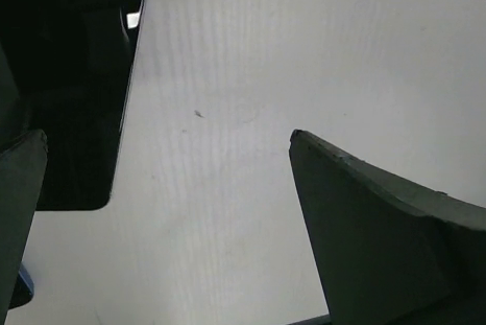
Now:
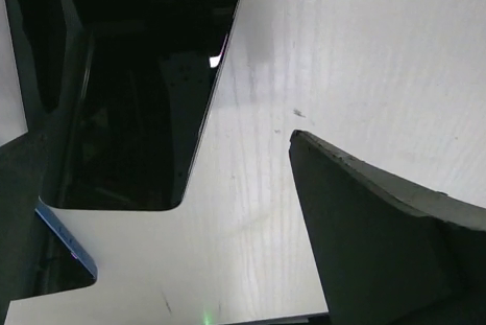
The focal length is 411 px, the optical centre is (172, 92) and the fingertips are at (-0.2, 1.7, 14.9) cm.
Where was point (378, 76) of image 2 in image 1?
[255, 82]
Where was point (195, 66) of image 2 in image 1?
[112, 74]
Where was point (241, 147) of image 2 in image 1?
[157, 146]
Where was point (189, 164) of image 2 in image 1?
[113, 161]
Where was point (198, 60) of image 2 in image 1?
[114, 69]
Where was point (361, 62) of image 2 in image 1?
[239, 70]
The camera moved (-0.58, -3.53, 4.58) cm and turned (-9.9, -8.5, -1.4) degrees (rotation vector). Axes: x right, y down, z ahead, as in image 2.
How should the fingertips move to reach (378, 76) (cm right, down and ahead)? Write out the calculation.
Same point in image 1: (255, 82)
Lens distortion: small
Without the rotation = (255, 82) rotated by (9.9, 8.5, 1.4) degrees = (325, 11)
Parallax in y = 11 − 76 = -65 px
Pixels from centre = 11 − 92 = -81 px
Depth = (focal length × move down − pixels from centre × move ahead) ÷ parallax = (411 × (-3.53) − (-81) × 4.58) ÷ (-65) = (-1450.83 − (-370.98)) ÷ (-65) = -1079.85 ÷ (-65) = 16.6 cm
Right of the camera = (x − centre x) × depth ÷ focal length = (378 − 172) × 16.6 ÷ 411 = 8.3 cm
Down from the camera = (y − centre y) × depth ÷ focal length = (76 − 92) × 16.6 ÷ 411 = -0.6 cm
Offset = (right, down, depth) − fingertips = (8.3, -0.6, 16.6) − (-0.2, 1.7, 14.9) = (8.5, -2.3, 1.7) cm
Is that point where the fingertips would close? no
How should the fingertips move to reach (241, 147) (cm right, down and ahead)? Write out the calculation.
Same point in image 1: (157, 146)
Lens distortion: small
Without the rotation = (157, 146) rotated by (9.9, 8.5, 1.4) degrees = (218, 75)
Parallax in y = 75 − 147 = -72 px
Pixels from centre = 75 − 92 = -17 px
Depth = (focal length × move down − pixels from centre × move ahead) ÷ parallax = (411 × (-3.53) − (-17) × 4.58) ÷ (-72) = (-1450.83 − (-77.86)) ÷ (-72) = -1372.97 ÷ (-72) = 19.1 cm
Right of the camera = (x − centre x) × depth ÷ focal length = (241 − 172) × 19.1 ÷ 411 = 3.2 cm
Down from the camera = (y − centre y) × depth ÷ focal length = (147 − 92) × 19.1 ÷ 411 = 2.6 cm
Offset = (right, down, depth) − fingertips = (3.2, 2.6, 19.1) − (-0.2, 1.7, 14.9) = (3.4, 0.9, 4.2) cm
Is that point where the fingertips would close? no
